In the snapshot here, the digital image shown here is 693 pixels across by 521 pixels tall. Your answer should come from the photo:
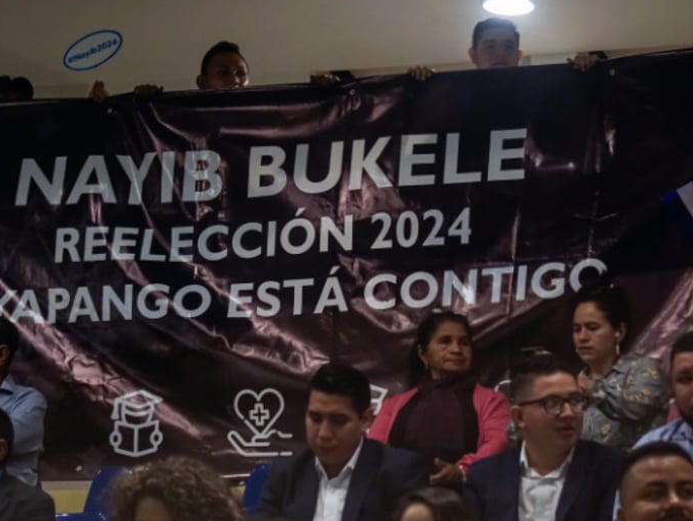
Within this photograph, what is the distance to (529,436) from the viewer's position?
11.9 ft

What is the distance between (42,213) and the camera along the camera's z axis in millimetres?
4710

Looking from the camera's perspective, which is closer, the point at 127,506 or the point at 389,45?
the point at 127,506

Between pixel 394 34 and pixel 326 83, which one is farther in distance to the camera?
pixel 394 34

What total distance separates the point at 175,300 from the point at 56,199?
58 cm

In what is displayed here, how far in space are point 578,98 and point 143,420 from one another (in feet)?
5.59

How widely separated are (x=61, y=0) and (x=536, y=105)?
7.37 feet

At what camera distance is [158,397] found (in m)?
4.44

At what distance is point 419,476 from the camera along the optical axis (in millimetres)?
3769

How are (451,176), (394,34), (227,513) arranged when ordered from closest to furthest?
(227,513) → (451,176) → (394,34)

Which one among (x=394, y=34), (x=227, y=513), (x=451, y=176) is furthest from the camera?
(x=394, y=34)

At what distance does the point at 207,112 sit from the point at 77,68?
177 centimetres

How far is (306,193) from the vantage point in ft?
14.6

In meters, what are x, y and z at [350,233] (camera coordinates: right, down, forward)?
(0.01, -0.09, 4.39)

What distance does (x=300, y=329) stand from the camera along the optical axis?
14.4 ft

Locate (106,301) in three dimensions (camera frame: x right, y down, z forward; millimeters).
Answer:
(-791, 134, 4571)

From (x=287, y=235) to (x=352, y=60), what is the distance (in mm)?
1909

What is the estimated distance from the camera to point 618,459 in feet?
11.5

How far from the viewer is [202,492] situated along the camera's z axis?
12.0ft

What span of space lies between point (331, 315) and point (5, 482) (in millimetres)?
1114

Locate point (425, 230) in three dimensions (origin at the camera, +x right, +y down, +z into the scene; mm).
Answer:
(246, -95, 4299)

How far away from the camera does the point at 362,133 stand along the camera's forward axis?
4.46m

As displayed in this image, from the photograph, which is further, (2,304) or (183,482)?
(2,304)
